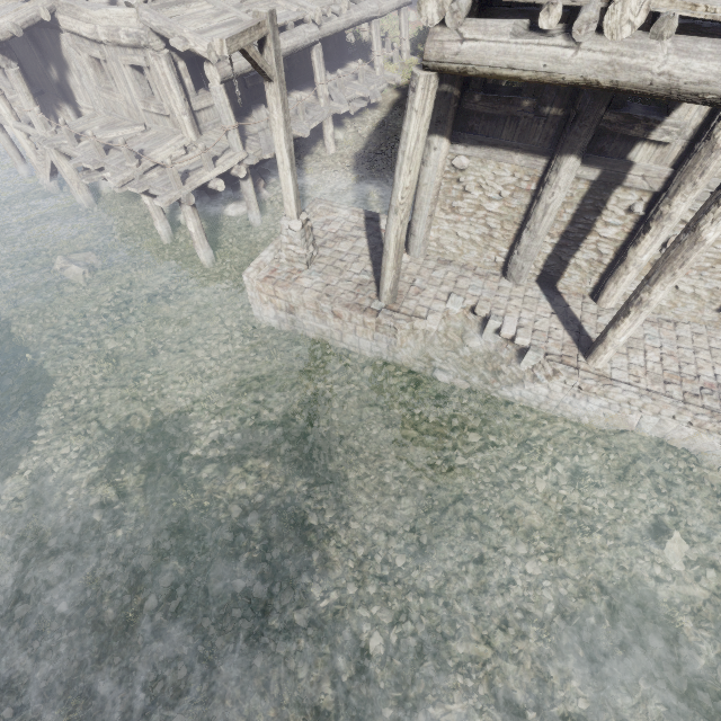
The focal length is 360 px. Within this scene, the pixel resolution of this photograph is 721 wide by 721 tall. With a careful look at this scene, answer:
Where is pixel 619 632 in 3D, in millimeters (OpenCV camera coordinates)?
(4185, 4404, 5836)

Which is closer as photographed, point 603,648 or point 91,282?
point 603,648

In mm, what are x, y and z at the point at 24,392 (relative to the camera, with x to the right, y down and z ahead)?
(-8505, 812, 9117)

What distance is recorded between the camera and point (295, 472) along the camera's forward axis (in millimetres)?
7625

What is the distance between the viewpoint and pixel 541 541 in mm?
6668

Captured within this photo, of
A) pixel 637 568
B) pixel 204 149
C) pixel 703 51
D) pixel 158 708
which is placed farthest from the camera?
pixel 204 149

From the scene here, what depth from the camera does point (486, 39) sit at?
4.58 m

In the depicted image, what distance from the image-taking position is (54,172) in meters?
14.6

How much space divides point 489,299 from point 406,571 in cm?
620

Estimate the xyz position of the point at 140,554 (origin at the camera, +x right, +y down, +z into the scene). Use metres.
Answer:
(-4.08, 3.60, 6.68)

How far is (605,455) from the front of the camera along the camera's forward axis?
757 centimetres

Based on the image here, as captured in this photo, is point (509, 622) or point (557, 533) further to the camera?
point (557, 533)

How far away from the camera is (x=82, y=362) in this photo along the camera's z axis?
969cm

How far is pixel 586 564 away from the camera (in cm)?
641

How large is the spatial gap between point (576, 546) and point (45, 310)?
49.4 feet

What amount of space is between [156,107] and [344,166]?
655 cm

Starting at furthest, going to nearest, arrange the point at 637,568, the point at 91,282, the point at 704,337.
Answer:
the point at 91,282
the point at 704,337
the point at 637,568

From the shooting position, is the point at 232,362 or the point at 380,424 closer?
the point at 380,424

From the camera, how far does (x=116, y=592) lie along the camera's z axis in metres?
6.33

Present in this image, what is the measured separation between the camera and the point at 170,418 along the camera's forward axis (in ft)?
27.9

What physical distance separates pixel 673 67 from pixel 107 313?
43.1ft

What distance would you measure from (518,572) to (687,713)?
105 inches

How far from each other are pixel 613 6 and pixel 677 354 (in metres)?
6.74
